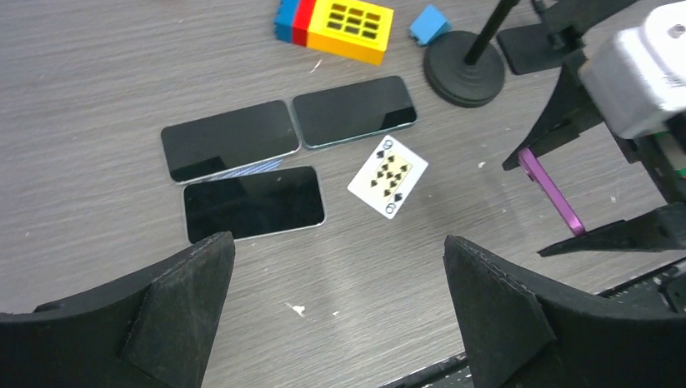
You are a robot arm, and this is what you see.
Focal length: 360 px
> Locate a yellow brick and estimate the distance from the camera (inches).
351,27, 17.3 in
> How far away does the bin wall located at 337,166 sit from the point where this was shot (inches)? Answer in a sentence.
I can't see the bin wall here.
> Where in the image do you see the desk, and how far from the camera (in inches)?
91,71, 16.1 in
